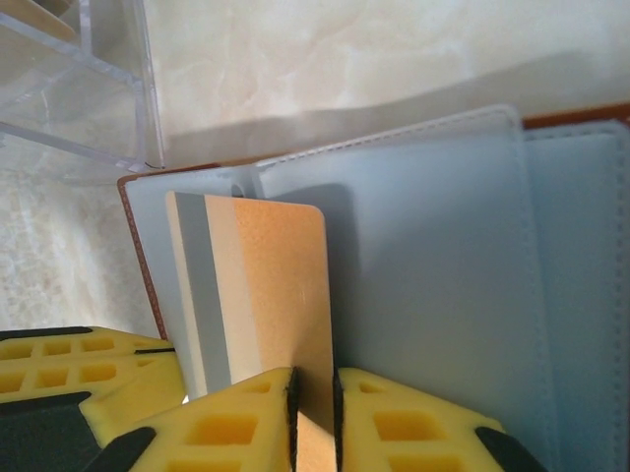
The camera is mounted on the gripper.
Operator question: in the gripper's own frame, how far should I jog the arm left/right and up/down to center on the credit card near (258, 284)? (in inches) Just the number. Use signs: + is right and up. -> [-0.6, 0.9]
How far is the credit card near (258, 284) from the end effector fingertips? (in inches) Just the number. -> 1.1
